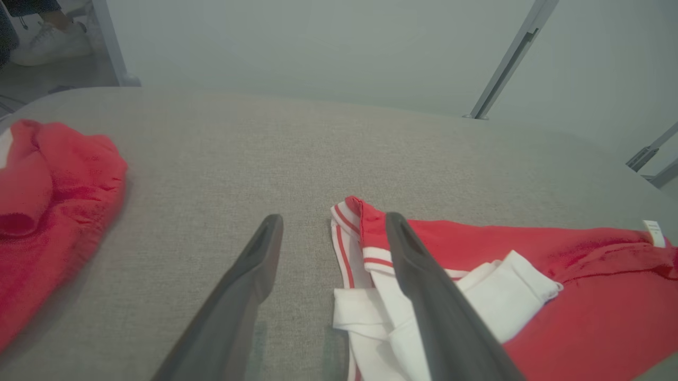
In this image, the depth of pixel (304,254) is roughly 8.3 inches.
Pixel (521,62) has a depth from the camera of 29.0 inches.
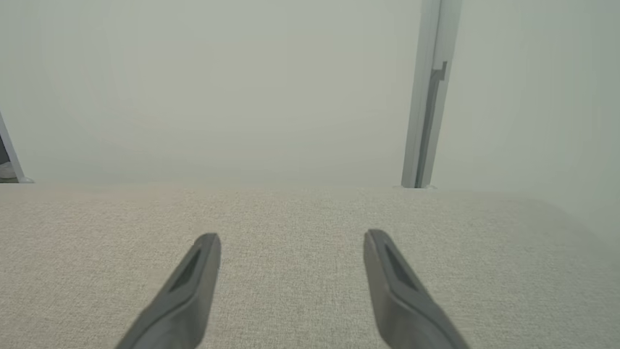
In this image, the depth of pixel (69,286) is roughly 11.5 inches.
Pixel (22,15) has a depth from the camera of 29.5 inches.
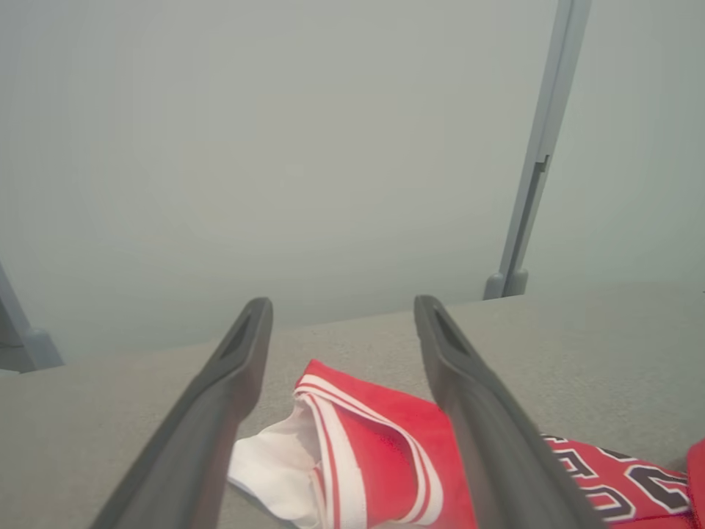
In this image, the depth of pixel (35,510) is roughly 9.2 inches.
Pixel (483,137) has a depth from the camera of 27.7 inches.
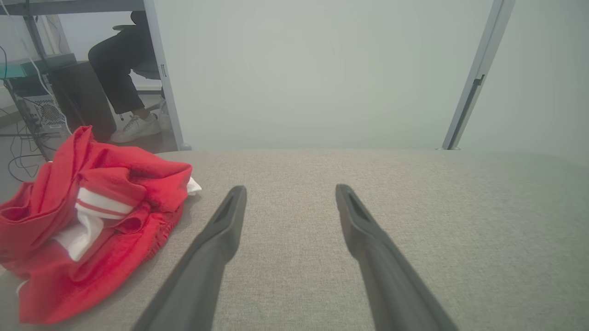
In this image, the depth of pixel (176,32) is roughly 25.3 inches.
Pixel (111,101) has a depth from the camera of 52.2 inches.
